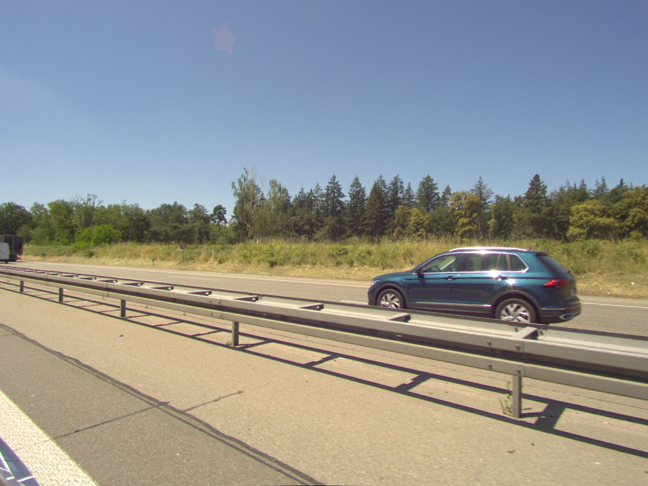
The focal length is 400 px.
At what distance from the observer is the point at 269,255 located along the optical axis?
37.1m

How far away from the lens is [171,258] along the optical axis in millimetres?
46397

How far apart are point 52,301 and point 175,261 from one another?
3532 centimetres

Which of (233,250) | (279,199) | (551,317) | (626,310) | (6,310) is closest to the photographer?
(626,310)

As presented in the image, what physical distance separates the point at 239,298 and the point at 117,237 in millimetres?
64734

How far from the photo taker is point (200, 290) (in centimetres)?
1667

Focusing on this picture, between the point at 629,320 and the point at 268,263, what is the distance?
30349 mm

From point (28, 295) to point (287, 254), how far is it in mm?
23658

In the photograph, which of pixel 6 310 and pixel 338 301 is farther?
pixel 338 301

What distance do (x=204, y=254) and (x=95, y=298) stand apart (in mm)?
31576

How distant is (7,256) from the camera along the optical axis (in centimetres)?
4834

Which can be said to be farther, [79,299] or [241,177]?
[241,177]

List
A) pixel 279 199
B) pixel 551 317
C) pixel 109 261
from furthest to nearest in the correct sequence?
pixel 279 199
pixel 109 261
pixel 551 317

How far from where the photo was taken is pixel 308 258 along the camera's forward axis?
33.4 metres

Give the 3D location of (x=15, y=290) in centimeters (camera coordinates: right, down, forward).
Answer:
(-1125, 169, 1440)

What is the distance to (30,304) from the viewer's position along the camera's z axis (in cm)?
1070

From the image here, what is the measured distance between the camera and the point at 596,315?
6874mm

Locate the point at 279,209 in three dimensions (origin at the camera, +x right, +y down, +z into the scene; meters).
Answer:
(-7.76, -5.73, 70.01)

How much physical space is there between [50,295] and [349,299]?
982 centimetres

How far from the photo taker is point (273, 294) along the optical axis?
15.4 m

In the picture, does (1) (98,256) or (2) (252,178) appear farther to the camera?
(2) (252,178)

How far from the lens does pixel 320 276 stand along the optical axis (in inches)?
1164

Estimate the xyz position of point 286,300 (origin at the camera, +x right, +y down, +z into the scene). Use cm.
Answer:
(-122, 179, 1299)
